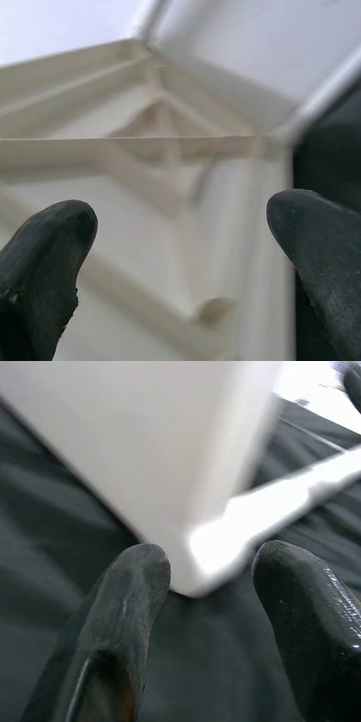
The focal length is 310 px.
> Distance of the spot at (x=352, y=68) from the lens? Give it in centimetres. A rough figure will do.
53 cm
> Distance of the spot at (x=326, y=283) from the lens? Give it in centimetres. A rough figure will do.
7 cm
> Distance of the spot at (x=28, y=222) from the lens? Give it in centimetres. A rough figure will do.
7 cm
